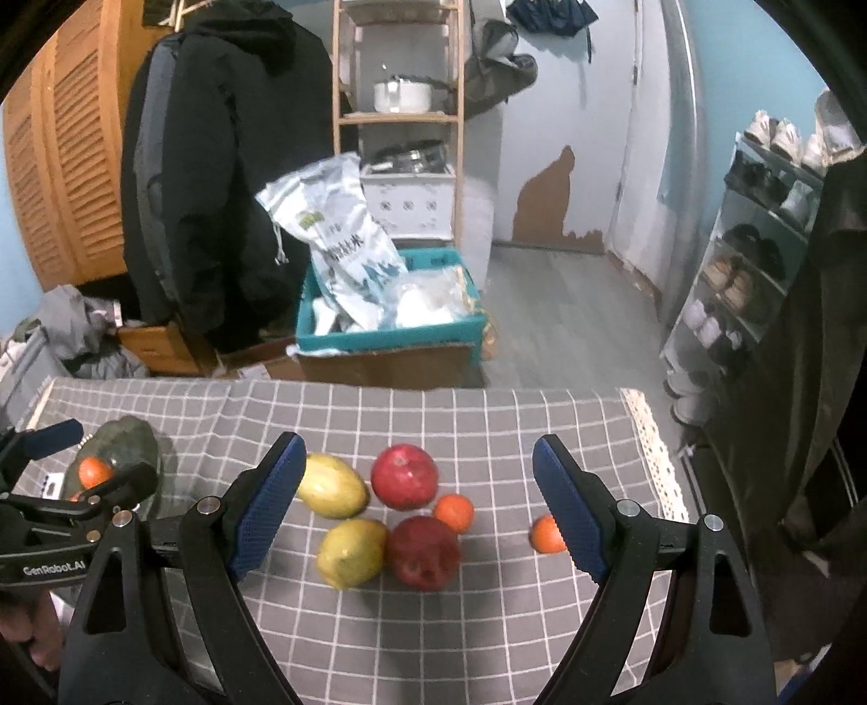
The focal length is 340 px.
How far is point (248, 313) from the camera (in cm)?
82.5
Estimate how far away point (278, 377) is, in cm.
79.2
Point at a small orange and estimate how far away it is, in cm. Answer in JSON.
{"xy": [453, 510], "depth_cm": 30.4}
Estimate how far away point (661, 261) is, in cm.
128.4
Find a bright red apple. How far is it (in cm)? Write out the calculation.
Position in the image: (405, 475)
Endpoints: (370, 477), (438, 477)
Span in pixels = 438 - 370 = 68 px
Physical span ≈ 6.8 cm
Depth = focal length * physical span / span in pixels = 340 * 6.8 / 68 = 34.0 cm
